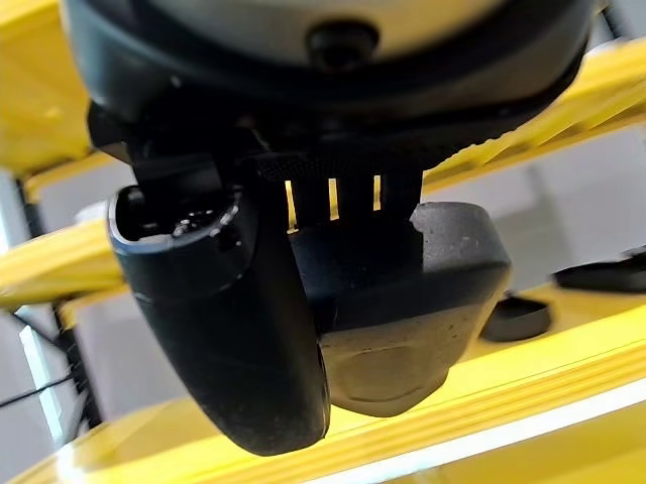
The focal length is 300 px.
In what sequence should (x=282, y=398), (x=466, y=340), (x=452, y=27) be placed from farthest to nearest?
1. (x=466, y=340)
2. (x=282, y=398)
3. (x=452, y=27)

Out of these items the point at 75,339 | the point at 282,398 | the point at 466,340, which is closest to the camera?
the point at 282,398

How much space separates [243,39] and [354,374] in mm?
89

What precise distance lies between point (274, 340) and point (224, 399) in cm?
1.8

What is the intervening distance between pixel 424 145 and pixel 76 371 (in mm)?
1036

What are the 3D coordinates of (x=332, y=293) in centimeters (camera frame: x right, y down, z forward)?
(0.2, 1.2, 8.1)

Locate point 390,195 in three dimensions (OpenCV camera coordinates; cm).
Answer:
(2.2, -1.8, 9.9)

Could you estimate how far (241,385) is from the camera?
0.065m

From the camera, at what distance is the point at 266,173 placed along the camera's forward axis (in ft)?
0.213

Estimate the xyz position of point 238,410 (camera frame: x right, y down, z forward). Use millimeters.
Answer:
(-19, 36, 69)

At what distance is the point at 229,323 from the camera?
57 mm

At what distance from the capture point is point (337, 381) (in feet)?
0.313

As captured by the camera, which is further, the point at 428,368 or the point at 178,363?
the point at 428,368

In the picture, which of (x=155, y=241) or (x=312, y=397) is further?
(x=312, y=397)

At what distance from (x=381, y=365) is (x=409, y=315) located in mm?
22

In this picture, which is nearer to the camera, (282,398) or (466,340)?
(282,398)

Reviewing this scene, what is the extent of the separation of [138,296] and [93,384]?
1.022m

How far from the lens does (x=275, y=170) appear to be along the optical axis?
65 millimetres

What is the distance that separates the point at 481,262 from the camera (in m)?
0.086

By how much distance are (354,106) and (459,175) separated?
0.610 metres

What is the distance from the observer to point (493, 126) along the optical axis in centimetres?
6.1

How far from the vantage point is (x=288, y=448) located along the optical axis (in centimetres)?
8.4

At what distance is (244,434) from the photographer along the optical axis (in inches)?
3.00
